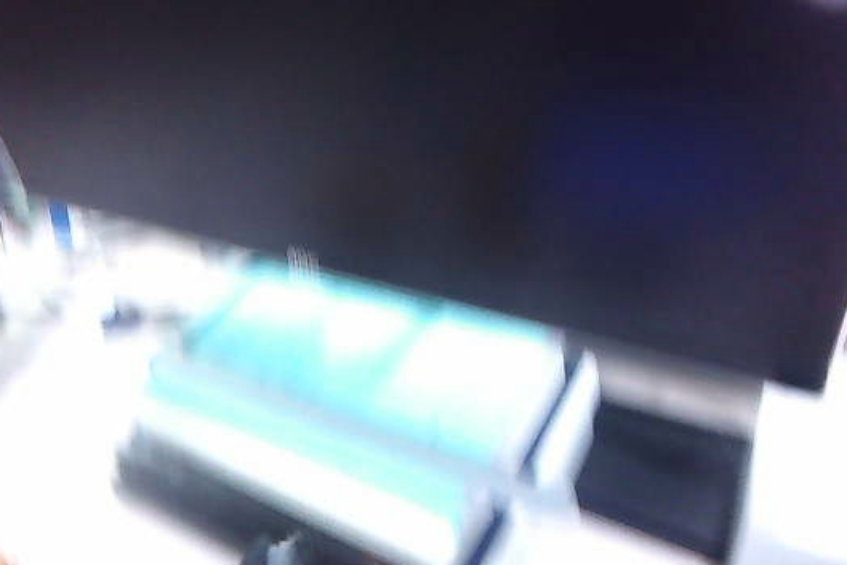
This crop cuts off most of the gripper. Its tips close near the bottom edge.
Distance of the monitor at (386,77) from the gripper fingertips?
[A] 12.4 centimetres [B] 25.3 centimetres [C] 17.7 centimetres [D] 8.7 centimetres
[B]
